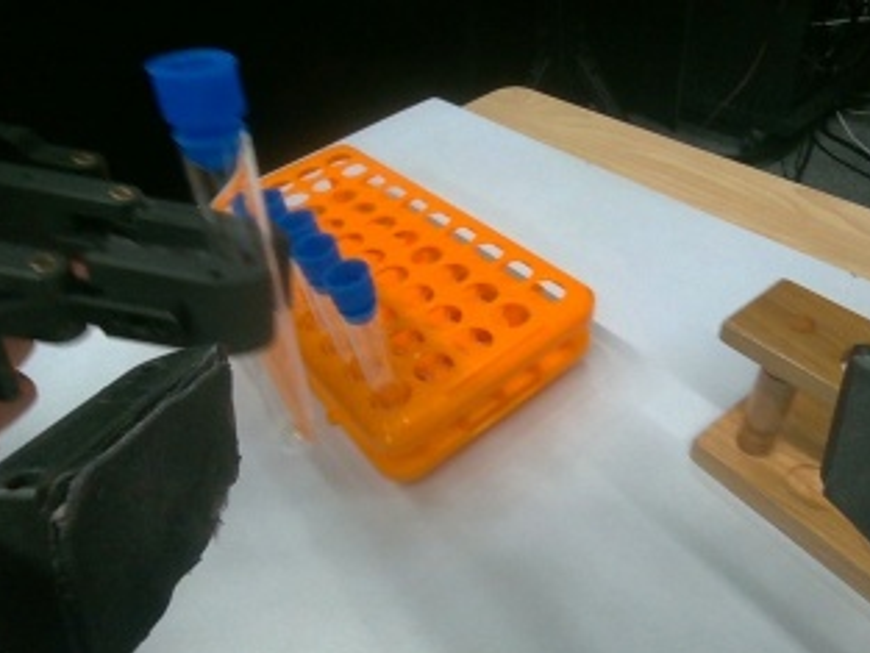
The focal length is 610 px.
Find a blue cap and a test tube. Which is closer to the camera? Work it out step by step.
Blue cap: at (351, 279), depth ≈ 20.9 cm
Test tube: at (195, 73), depth ≈ 11.3 cm
Compare the depths: 11.3 < 20.9
Answer: test tube
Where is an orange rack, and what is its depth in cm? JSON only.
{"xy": [485, 312], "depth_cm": 28.1}
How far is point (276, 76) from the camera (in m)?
1.083
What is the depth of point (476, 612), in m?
0.232
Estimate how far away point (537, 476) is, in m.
0.271
